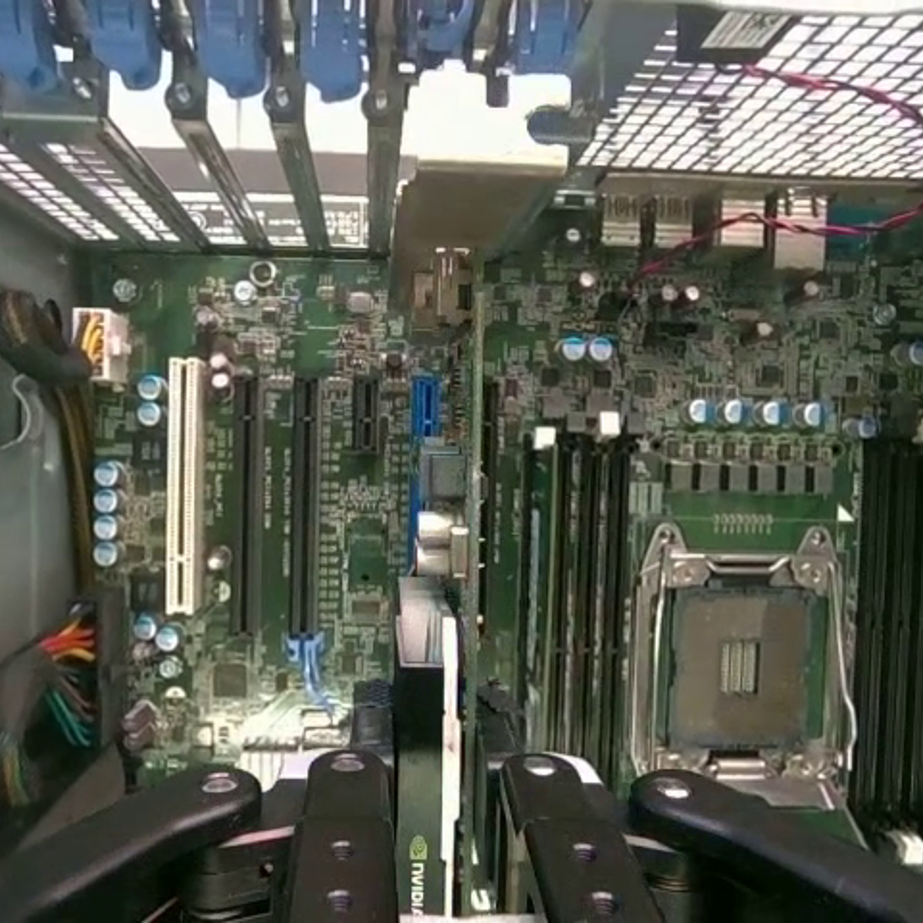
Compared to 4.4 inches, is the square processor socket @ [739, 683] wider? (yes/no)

No

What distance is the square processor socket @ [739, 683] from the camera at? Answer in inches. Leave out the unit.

10.7

